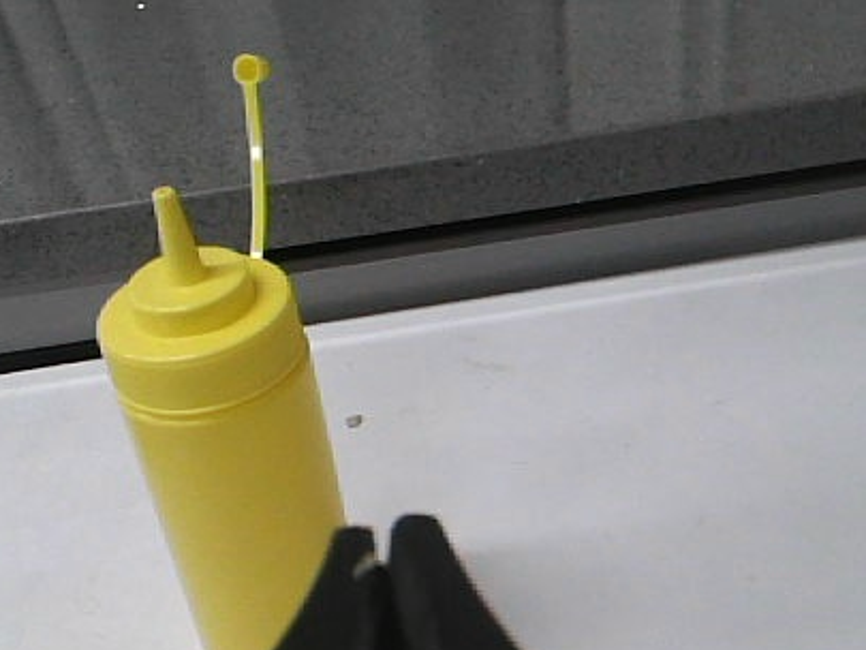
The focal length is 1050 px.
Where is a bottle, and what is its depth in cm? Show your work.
Position in the image: (204, 343)
Edges: (142, 461), (320, 399)
Size in pixels = √((320 − 142)² + (461 − 399)²) = 188 px
Physical size ≈ 5.8 cm
Depth = focal length × physical size ÷ size in pixels = 1050 × 5.8 ÷ 188 = 32.4 cm
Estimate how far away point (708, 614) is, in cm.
40.1
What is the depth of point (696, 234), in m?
0.59
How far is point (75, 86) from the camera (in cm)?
71.5
